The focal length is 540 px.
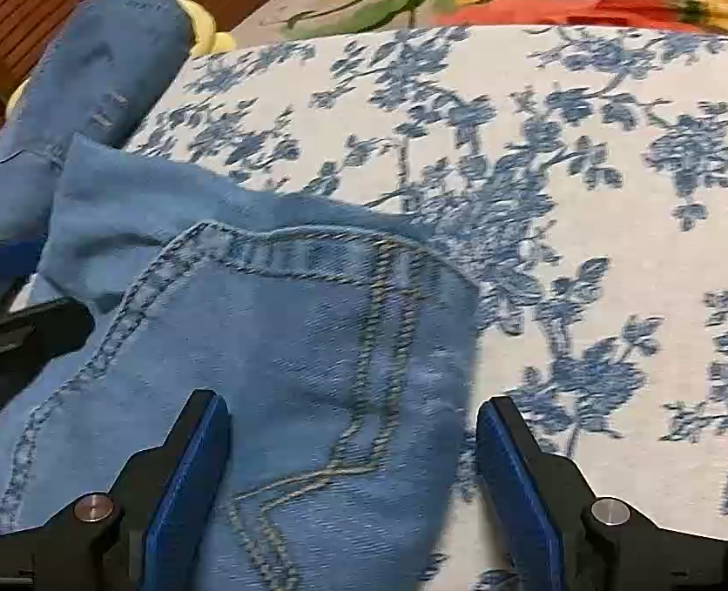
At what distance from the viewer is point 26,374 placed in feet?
0.47

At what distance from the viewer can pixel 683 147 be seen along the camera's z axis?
6.10 inches

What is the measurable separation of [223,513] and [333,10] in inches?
35.67

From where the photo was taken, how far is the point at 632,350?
12.8 centimetres

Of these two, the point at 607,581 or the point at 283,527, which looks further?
the point at 283,527

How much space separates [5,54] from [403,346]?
85.1cm

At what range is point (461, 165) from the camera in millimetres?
182

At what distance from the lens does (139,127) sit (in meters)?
0.29

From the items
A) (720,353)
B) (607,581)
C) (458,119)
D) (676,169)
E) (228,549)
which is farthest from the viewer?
(458,119)

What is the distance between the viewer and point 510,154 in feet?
0.58

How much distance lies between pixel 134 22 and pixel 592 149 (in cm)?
31.4

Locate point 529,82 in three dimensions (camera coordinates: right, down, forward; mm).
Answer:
(64, -81, 192)

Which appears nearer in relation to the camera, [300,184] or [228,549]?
[228,549]

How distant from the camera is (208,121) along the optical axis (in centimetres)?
25.4

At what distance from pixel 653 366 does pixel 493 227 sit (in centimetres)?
6.5

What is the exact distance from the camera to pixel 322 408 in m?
0.12

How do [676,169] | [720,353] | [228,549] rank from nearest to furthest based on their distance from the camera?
[228,549]
[720,353]
[676,169]

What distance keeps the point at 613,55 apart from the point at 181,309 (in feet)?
0.60

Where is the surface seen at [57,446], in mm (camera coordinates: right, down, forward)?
(-74, 38, 116)

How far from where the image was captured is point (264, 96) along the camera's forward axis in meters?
0.25

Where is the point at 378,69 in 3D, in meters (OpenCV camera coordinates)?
(0.007, -0.099, 0.227)

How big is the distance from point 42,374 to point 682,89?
23.5cm

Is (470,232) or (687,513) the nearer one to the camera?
(687,513)
